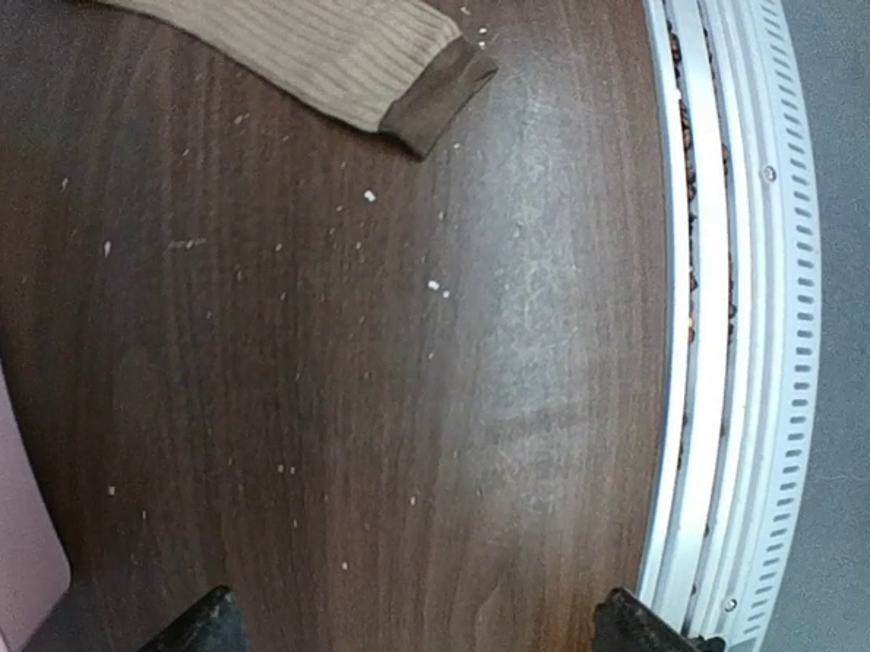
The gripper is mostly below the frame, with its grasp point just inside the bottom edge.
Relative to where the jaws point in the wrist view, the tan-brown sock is 133 mm up.
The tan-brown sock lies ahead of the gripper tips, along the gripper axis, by 189 mm.
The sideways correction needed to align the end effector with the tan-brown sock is 16 mm left.
